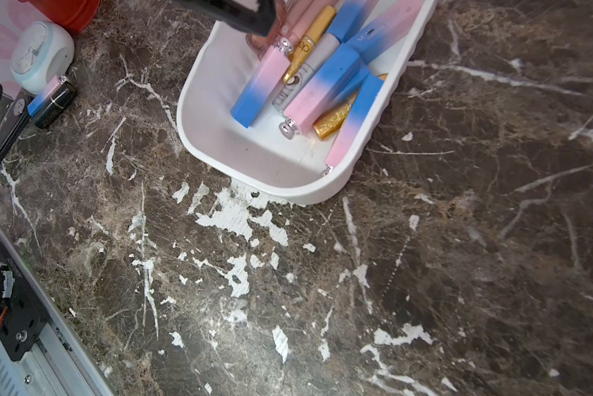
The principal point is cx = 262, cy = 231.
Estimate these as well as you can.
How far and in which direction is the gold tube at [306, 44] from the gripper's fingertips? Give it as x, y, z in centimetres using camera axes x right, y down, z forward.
(4.0, -21.7, 16.8)
